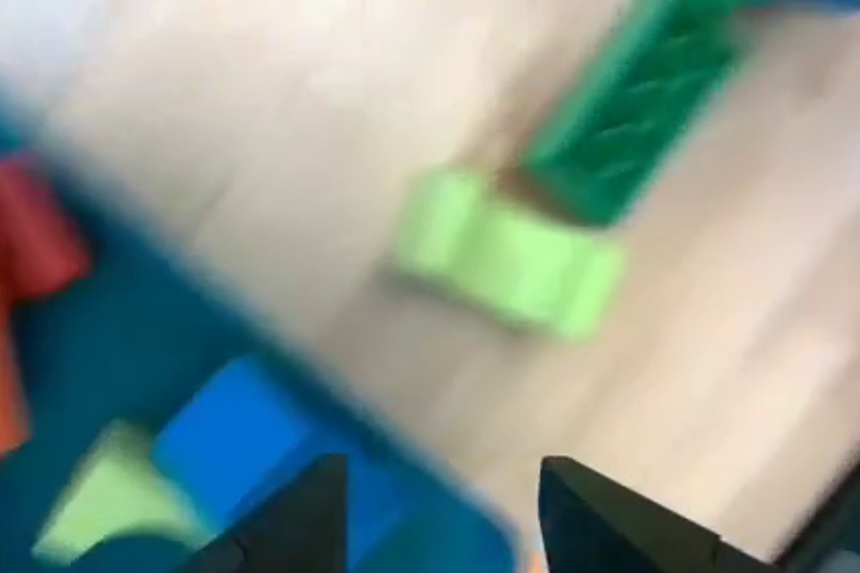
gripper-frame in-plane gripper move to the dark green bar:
Right 6.7 centimeters, up 6.4 centimeters.
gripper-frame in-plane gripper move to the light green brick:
Right 3.2 centimeters, up 2.1 centimeters.
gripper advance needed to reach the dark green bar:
10.6 centimeters.
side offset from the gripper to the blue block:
Left 4.0 centimeters.
